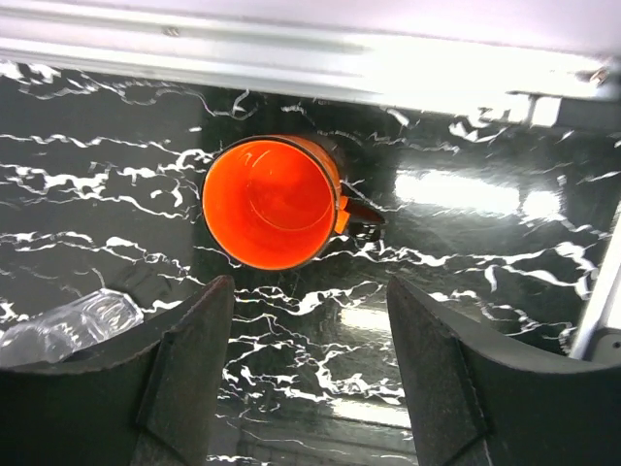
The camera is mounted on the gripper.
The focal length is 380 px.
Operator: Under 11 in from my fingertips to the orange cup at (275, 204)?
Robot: yes
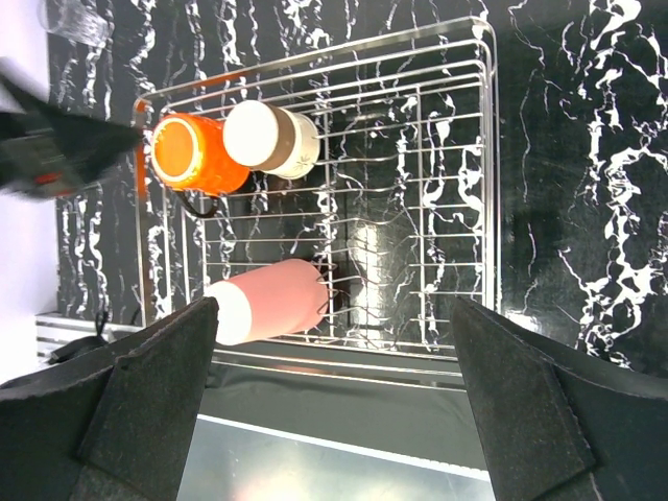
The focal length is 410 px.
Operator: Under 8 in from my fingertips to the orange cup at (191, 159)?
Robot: no
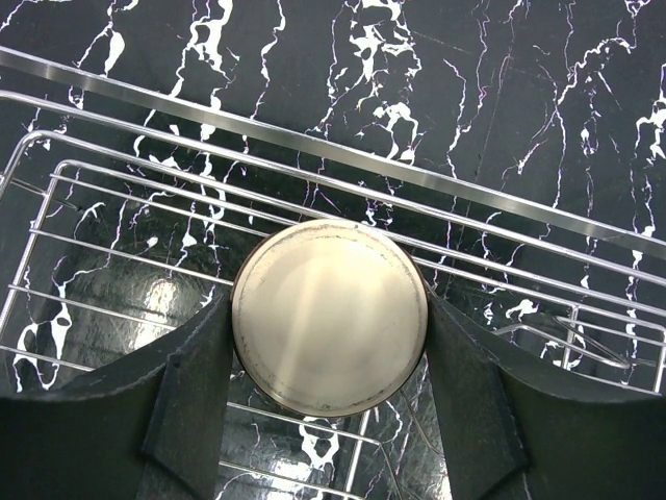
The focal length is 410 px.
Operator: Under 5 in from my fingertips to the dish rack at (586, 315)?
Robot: no
